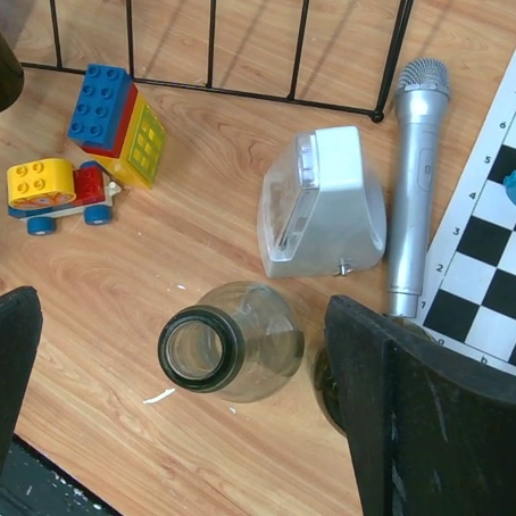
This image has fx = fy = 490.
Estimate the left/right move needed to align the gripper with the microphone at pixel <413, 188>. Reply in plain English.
I need to move sideways to line up with the microphone at pixel <413, 188>, and the move is 19.2 centimetres right.
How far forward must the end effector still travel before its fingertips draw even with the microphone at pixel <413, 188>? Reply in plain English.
Projected onto the approach axis, the distance from the fingertips to the microphone at pixel <413, 188> comes to 22.6 centimetres.
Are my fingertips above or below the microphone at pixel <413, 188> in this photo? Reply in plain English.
In the photo, the fingertips are below the microphone at pixel <413, 188>.
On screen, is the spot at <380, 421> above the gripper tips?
No.
